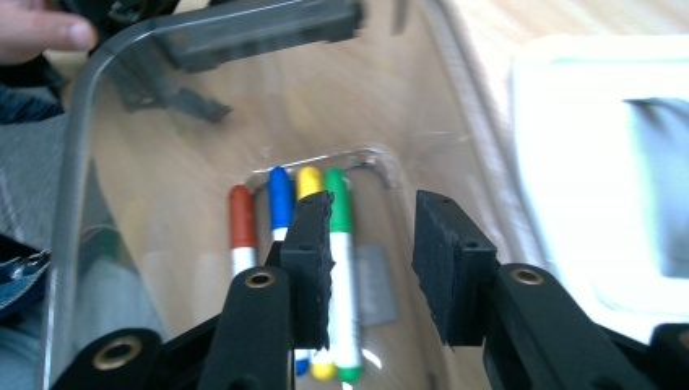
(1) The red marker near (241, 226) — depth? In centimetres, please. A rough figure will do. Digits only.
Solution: 24
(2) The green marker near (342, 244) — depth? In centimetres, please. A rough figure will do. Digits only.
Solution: 23
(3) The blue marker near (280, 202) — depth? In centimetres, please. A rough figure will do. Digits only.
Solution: 24
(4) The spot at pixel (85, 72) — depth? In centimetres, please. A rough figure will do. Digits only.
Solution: 15
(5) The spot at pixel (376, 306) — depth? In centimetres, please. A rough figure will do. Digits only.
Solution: 23
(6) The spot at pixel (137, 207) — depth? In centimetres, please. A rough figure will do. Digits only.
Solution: 17
